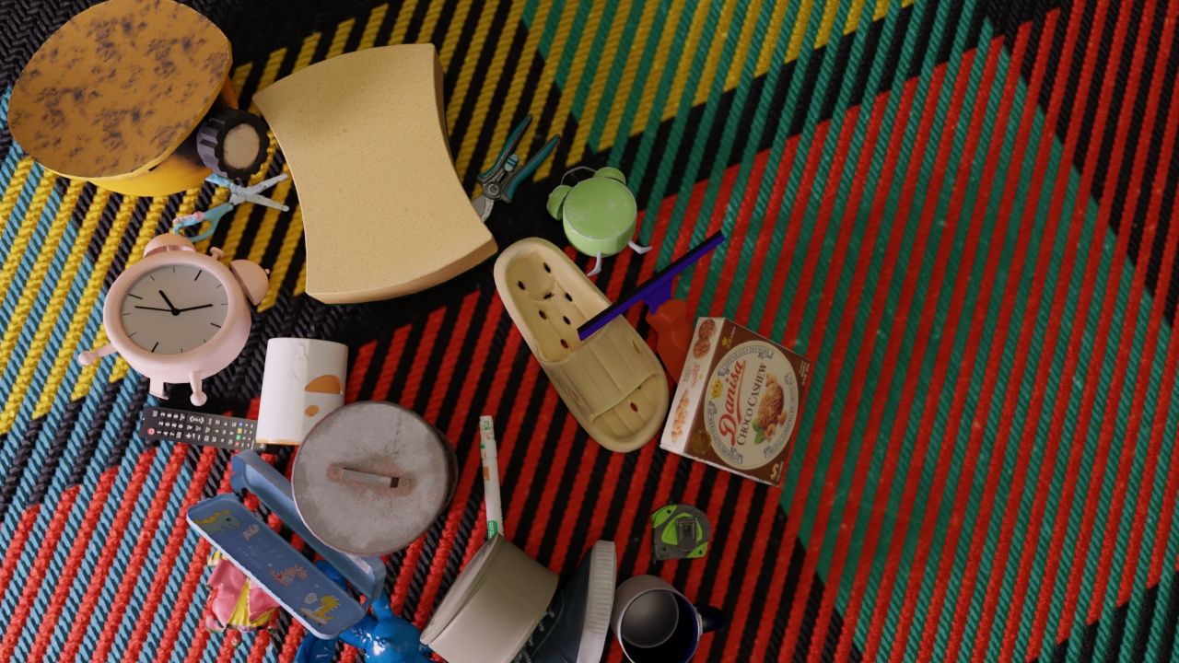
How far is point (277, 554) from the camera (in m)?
0.778
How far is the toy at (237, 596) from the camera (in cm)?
85.2
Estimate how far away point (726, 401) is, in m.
0.866
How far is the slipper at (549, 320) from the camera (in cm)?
89.8
